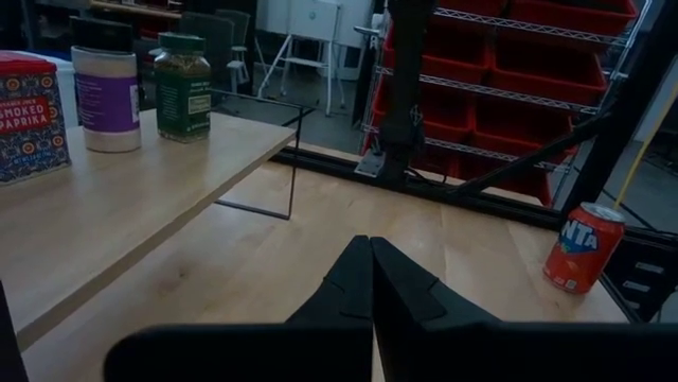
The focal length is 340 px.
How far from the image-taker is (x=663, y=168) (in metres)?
4.517

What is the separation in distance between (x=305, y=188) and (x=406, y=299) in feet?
2.054

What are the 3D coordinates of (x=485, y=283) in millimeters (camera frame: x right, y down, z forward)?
(209, 129, 493)

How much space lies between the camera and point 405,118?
651 mm

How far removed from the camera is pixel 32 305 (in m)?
0.157

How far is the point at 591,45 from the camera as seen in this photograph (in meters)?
1.680

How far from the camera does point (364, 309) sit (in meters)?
0.062

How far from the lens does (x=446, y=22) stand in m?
1.899

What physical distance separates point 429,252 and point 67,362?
1.501 ft

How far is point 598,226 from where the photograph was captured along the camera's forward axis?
0.464m

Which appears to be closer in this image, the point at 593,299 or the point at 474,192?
the point at 593,299

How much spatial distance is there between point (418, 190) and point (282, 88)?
4505mm

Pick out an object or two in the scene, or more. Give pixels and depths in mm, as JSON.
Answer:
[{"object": "red tin", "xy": [31, 115], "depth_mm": 247}, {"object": "red can", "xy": [582, 246], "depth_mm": 480}, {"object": "purple-labelled jar", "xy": [104, 83], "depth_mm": 297}]

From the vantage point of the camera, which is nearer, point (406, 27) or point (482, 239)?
point (406, 27)

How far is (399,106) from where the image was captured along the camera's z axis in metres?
0.641

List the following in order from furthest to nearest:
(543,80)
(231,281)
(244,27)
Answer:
(244,27) > (543,80) > (231,281)

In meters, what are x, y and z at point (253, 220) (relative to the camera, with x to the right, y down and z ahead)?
(-0.139, 0.041, 0.546)

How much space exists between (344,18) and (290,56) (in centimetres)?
91.1
